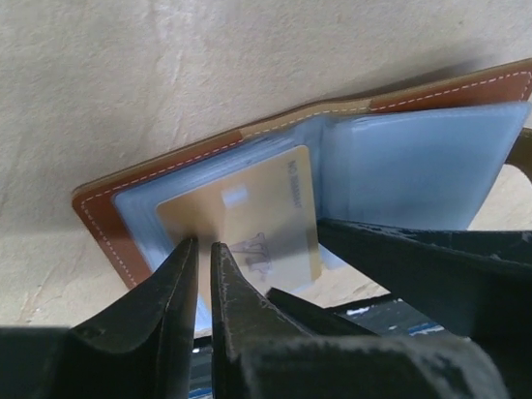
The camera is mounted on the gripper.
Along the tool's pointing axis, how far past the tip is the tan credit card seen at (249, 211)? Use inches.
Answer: 0.4 inches
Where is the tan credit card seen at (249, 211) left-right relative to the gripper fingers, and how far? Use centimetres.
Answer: 1.6 centimetres right
